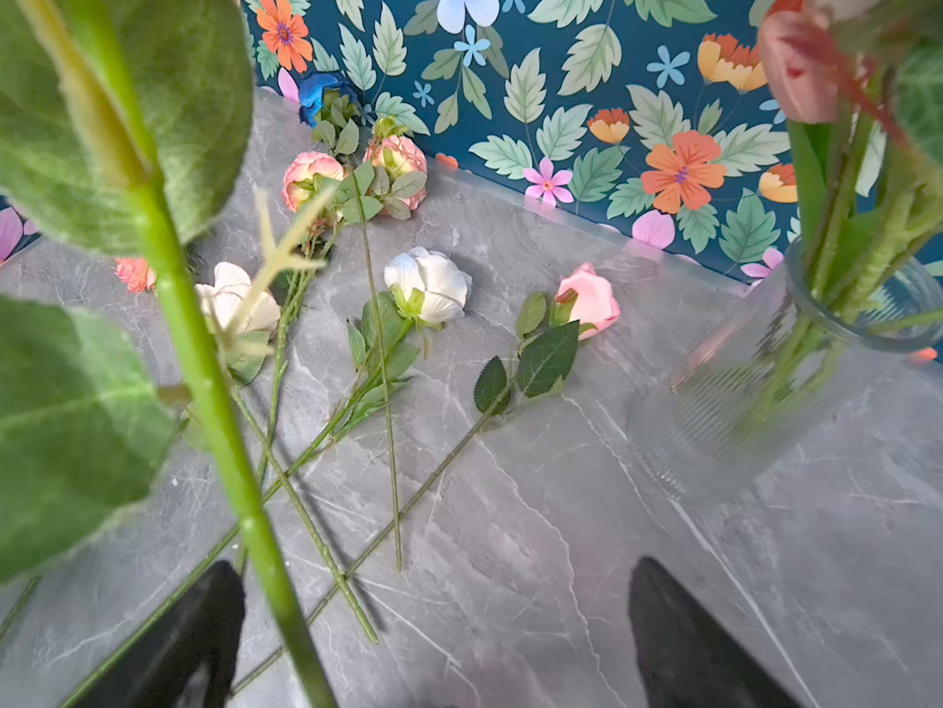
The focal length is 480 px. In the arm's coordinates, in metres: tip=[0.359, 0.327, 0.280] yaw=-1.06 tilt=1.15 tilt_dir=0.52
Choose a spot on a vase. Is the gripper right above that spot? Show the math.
Vase: at (769, 377)
Where the gripper would land: (424, 686)
Offset right in the picture: about 0.184 m
Offset up in the picture: about 0.119 m
Picture right, in the arm's axes = (cos(yaw), sin(yaw)) = (cos(-1.06), sin(-1.06)) = (0.489, -0.872)
Picture up, in the arm's axes = (-sin(yaw), cos(yaw)) = (0.872, 0.489)
Move = offset right * picture right + offset up * picture up = 0.184 * (0.489, -0.872) + 0.119 * (0.872, 0.489) = (0.194, -0.102) m
Goal = tip + move = (0.359, 0.327) + (0.194, -0.102) = (0.553, 0.225) m
Length of the move = sqrt(0.194^2 + (-0.102)^2) = 0.219 m
Lined up (within 0.02 m)? 0.219 >= 0.02, so no
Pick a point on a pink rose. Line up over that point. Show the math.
Pink rose: at (582, 287)
Where the gripper would land: (424, 686)
Offset right in the picture: about 0.135 m
Offset up in the picture: about 0.259 m
Picture right, in the arm's axes = (cos(yaw), sin(yaw)) = (cos(-1.06), sin(-1.06)) = (0.489, -0.872)
Picture up, in the arm's axes = (-sin(yaw), cos(yaw)) = (0.872, 0.489)
Move = offset right * picture right + offset up * picture up = 0.135 * (0.489, -0.872) + 0.259 * (0.872, 0.489) = (0.292, 0.009) m
Goal = tip + move = (0.359, 0.327) + (0.292, 0.009) = (0.651, 0.336) m
Length of the move = sqrt(0.292^2 + 0.009^2) = 0.292 m
Lined up to begin with (within 0.02 m)? 0.292 >= 0.02, so no
